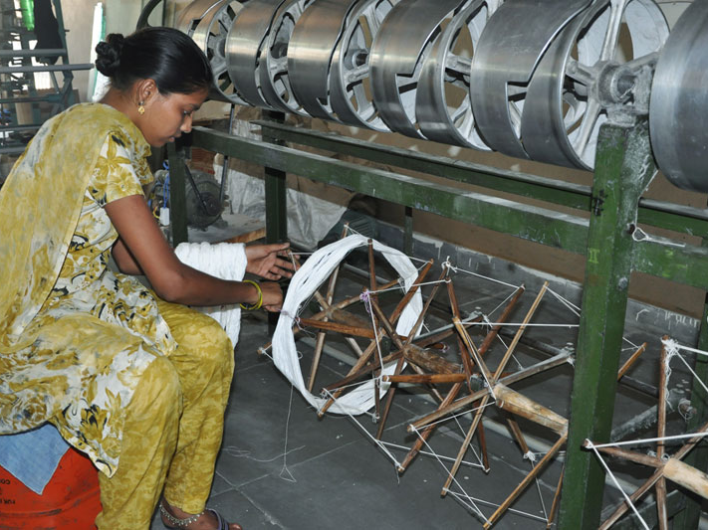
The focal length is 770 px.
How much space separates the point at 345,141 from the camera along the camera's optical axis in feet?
8.29

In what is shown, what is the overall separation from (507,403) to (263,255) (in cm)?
79

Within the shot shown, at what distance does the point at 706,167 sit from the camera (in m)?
1.23

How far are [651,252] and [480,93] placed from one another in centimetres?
49

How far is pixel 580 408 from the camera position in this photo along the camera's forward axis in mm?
1515

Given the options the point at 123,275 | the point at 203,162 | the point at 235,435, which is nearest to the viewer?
the point at 123,275

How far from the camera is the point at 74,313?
5.55ft

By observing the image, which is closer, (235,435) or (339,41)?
(339,41)

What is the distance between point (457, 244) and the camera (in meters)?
4.64

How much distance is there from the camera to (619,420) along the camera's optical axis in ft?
9.13

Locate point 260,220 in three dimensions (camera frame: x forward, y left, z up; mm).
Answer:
(4711, 569, 272)

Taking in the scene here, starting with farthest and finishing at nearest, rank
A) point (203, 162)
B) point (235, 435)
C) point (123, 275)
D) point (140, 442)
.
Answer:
point (203, 162)
point (235, 435)
point (123, 275)
point (140, 442)

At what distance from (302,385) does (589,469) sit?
968 mm

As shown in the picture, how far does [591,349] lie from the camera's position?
4.78ft

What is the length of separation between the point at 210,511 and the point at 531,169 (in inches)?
104

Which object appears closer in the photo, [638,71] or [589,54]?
[638,71]

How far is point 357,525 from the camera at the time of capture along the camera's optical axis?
213 centimetres

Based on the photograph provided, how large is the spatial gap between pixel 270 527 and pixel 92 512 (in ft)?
1.74

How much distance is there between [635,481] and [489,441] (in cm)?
48

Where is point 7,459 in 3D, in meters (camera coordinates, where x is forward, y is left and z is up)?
(1.67, 0.75, -0.42)

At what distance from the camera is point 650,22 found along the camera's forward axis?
5.36ft

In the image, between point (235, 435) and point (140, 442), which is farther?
point (235, 435)

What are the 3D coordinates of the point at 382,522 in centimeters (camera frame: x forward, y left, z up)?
(214, -8, -71)
